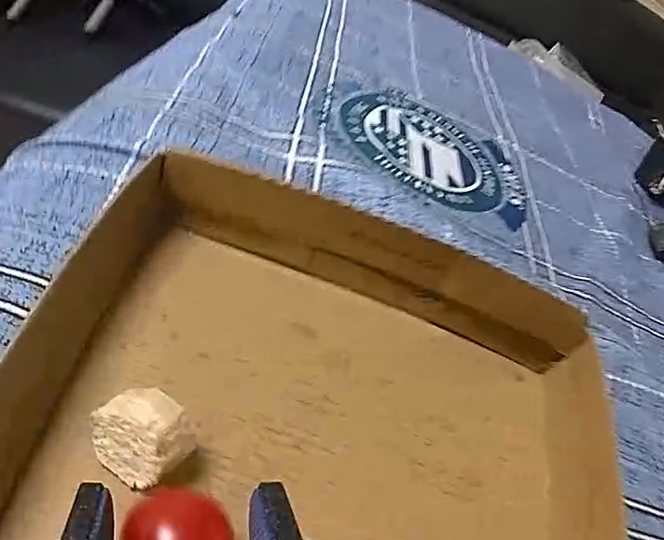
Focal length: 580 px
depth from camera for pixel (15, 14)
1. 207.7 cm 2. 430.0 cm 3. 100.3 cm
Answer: 3
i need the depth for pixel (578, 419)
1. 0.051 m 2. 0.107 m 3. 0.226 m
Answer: 3
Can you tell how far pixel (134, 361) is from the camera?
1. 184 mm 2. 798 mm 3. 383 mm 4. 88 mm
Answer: 1
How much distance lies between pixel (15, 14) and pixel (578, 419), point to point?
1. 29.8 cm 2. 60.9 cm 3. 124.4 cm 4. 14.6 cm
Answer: 3
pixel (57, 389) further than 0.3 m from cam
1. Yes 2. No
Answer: 2
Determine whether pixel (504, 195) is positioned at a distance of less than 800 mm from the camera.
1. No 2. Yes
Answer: 2
